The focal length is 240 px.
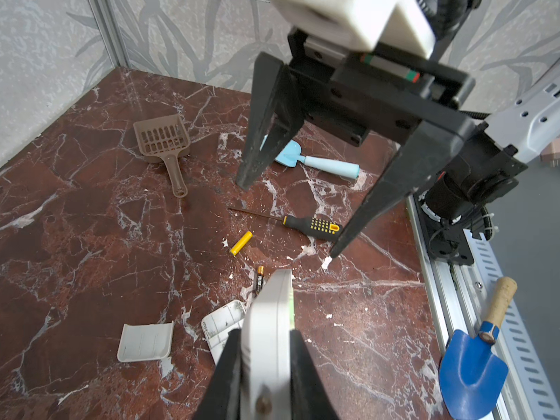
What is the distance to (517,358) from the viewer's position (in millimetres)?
328

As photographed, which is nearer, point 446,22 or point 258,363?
point 258,363

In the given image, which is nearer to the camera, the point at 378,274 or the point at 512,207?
the point at 378,274

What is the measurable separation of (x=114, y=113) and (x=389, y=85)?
1.843 feet

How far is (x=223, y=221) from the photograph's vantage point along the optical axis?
37.8cm

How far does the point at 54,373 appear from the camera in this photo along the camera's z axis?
24.1cm

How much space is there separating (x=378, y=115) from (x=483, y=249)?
429 millimetres

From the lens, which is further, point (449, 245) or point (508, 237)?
point (508, 237)

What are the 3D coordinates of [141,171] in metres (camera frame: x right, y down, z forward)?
(-0.249, -0.065, 0.409)

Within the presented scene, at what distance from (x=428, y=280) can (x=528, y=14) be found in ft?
1.76

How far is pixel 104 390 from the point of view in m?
0.24

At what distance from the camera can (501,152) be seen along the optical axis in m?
0.32

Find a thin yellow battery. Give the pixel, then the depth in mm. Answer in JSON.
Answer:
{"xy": [240, 243], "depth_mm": 351}

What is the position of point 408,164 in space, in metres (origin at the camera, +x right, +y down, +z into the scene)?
(0.062, -0.021, 0.117)

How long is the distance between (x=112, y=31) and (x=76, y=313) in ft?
2.01

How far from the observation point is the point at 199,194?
0.40 meters

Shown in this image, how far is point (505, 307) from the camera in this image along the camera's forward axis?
1.132 feet

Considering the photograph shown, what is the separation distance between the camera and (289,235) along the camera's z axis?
1.255ft
